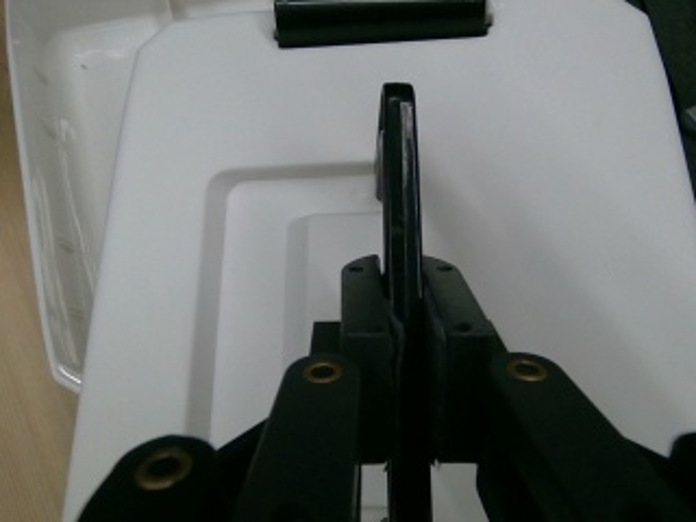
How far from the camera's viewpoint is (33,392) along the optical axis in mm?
324

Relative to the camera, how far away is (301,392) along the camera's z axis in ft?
0.21

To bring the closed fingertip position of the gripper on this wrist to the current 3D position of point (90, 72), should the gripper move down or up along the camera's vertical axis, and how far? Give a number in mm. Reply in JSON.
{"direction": "up", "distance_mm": 144}

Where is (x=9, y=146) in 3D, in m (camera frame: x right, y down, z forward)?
(-0.272, -0.092, 0.384)

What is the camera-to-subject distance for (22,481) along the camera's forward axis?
0.31 m

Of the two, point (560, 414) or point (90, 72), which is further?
point (90, 72)

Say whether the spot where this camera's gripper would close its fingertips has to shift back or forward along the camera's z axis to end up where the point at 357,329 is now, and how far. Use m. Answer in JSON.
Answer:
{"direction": "back", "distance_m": 0.035}

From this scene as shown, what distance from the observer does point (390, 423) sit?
76 mm

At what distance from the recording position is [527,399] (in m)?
0.06

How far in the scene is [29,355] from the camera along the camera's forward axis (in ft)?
1.09

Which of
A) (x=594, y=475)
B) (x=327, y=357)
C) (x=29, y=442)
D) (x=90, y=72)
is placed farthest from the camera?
(x=90, y=72)

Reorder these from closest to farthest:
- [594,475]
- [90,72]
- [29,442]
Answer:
1. [594,475]
2. [29,442]
3. [90,72]

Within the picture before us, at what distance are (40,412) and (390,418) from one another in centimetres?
33.3

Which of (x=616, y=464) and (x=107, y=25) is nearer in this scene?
(x=616, y=464)

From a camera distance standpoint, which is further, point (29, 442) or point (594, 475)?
point (29, 442)

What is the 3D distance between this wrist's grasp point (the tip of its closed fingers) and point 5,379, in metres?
0.33

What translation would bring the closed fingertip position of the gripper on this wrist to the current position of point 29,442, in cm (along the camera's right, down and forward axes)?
(-22.0, 11.3, 20.1)

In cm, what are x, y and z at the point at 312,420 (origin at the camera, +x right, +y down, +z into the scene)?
(-0.4, 2.0, 5.9)

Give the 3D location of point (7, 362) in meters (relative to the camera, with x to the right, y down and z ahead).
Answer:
(-0.235, 0.070, 0.329)

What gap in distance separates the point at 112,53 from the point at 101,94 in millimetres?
36

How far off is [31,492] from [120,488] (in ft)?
1.09

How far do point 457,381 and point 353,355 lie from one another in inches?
0.67

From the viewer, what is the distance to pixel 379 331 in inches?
3.04

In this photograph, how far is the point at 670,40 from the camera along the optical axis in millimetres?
1427

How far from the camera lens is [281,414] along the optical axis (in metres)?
0.06

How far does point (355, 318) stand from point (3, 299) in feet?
1.19

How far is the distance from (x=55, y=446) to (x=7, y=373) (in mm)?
63
